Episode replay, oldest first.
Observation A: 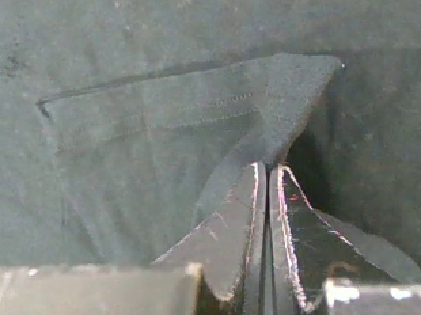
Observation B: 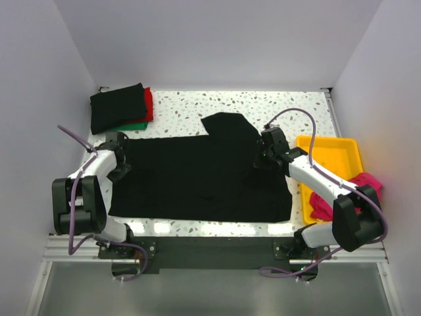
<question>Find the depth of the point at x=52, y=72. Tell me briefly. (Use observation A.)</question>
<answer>That's 9.8in.</answer>
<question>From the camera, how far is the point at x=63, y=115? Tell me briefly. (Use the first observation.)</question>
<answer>Around 10.0in.</answer>
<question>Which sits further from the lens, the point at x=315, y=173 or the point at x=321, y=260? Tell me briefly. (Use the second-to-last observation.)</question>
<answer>The farther one is the point at x=315, y=173.</answer>
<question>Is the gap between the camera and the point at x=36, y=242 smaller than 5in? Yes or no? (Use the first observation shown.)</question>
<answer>no</answer>
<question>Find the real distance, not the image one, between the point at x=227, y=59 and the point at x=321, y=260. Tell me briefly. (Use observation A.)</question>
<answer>That's roughly 5.6in.</answer>
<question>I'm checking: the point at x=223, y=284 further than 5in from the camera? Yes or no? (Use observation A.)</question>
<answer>no</answer>
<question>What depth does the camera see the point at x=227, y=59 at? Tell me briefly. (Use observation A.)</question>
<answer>It's roughly 8.5in from the lens.</answer>
